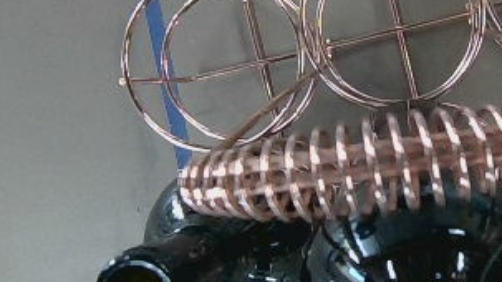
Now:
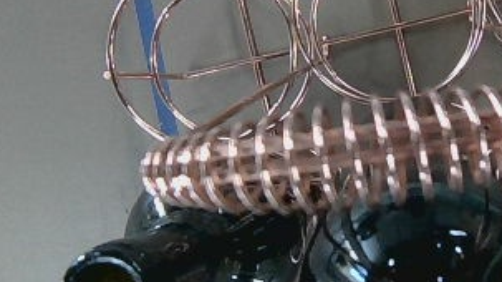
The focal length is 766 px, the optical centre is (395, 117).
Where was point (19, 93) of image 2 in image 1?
[32, 97]
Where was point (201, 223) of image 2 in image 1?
[218, 225]
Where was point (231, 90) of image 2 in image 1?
[238, 92]
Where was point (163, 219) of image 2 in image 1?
[182, 222]
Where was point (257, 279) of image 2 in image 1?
[270, 277]
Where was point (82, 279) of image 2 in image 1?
[113, 281]
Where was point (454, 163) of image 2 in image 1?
[463, 175]
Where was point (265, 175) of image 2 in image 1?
[294, 186]
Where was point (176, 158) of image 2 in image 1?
[212, 172]
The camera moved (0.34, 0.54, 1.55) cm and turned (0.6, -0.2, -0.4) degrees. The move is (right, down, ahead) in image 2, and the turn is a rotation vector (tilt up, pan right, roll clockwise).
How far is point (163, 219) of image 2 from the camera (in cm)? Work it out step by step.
In image 1: (182, 222)
Lens distortion: small
Without the rotation = (182, 222) rotated by (-0.6, 0.2, 0.4) degrees = (184, 229)
Parallax in x = 184 - 163 = 21 px
Pixels from centre = 184 - 395 = -211 px
Depth = (focal length * move right - pixels from centre * move ahead) / parallax = (766 * 0.34 - (-211) * 1.55) / 21 = (260.44 - (-327.05)) / 21 = 587.49 / 21 = 28.0 cm
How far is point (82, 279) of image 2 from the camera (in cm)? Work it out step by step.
In image 1: (113, 281)
Lens distortion: small
Without the rotation = (113, 281) rotated by (-0.6, 0.2, 0.4) degrees = (114, 287)
Parallax in x = 114 - 82 = 32 px
Pixels from centre = 114 - 395 = -281 px
Depth = (focal length * move right - pixels from centre * move ahead) / parallax = (766 * 0.34 - (-281) * 1.55) / 32 = (260.44 - (-435.55)) / 32 = 695.99 / 32 = 21.7 cm
